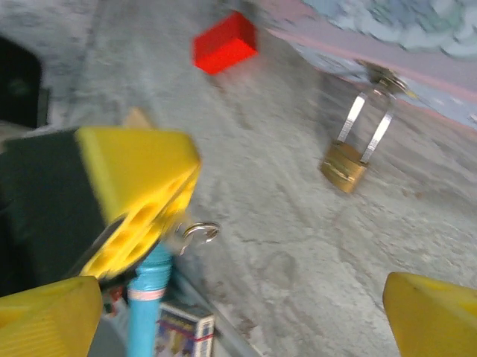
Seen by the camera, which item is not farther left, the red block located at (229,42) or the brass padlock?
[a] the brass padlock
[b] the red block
a
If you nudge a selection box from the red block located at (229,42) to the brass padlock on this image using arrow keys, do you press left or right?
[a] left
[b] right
b
